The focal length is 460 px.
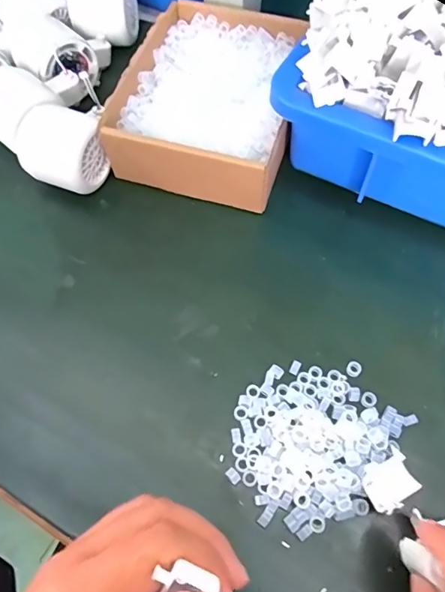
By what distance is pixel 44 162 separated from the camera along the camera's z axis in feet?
1.174

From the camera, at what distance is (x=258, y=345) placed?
31.2 centimetres

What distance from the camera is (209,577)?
18.5 centimetres

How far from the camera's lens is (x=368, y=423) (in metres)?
0.279

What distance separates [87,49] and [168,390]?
1.009 ft

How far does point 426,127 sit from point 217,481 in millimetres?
244

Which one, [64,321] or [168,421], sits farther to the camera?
[64,321]

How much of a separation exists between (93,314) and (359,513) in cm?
21.4

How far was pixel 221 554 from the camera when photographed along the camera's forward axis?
209 mm

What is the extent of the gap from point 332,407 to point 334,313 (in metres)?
0.067

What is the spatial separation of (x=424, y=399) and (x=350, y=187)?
0.544 ft

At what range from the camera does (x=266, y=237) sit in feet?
1.168

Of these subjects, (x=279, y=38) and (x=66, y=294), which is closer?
(x=66, y=294)

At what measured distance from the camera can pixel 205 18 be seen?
0.403m

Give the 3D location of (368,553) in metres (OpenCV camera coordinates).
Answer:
(0.080, 0.142, 0.254)

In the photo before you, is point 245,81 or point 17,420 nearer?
point 17,420

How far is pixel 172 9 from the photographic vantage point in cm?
40.2

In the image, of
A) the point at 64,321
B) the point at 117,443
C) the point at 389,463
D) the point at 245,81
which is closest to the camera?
the point at 389,463

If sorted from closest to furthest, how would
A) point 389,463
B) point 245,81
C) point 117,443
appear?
point 389,463, point 117,443, point 245,81

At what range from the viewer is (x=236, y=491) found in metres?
0.272

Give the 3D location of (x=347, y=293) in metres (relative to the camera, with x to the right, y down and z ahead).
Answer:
(0.090, -0.002, 0.331)

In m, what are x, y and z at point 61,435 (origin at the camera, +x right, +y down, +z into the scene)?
(-0.102, 0.088, 0.294)

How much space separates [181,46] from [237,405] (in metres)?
0.311
